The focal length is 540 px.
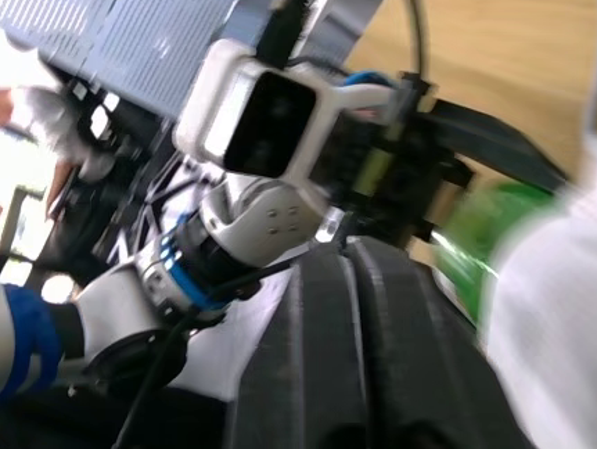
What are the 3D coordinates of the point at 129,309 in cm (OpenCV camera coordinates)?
(-10.6, 5.3, 34.1)

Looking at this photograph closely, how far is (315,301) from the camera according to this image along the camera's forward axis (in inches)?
2.88

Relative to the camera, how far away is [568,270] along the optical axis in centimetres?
11.3

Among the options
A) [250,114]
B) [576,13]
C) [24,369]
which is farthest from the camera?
[576,13]

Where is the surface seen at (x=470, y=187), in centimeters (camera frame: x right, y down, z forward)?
(7.4, -1.6, 23.0)

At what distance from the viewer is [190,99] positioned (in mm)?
210

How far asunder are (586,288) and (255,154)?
130 millimetres

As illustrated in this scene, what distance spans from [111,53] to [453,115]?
128.1 cm

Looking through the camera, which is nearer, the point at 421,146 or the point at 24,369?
the point at 421,146

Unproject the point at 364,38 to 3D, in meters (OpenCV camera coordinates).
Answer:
(0.091, -0.253, 0.719)

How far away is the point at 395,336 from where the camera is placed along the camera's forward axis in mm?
68

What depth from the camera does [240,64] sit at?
195 mm

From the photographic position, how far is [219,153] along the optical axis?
0.656 feet

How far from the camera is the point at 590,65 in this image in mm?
382

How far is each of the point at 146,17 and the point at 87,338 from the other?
1.148 meters

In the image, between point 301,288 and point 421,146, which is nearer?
point 301,288

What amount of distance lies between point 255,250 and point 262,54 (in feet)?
0.471

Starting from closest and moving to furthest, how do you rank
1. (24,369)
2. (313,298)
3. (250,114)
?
(313,298) → (250,114) → (24,369)

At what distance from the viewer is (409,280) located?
77 mm

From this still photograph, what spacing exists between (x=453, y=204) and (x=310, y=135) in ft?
0.224

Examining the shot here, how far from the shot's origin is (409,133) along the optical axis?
0.210 metres

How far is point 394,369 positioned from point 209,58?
0.167 meters

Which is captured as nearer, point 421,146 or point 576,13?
point 421,146
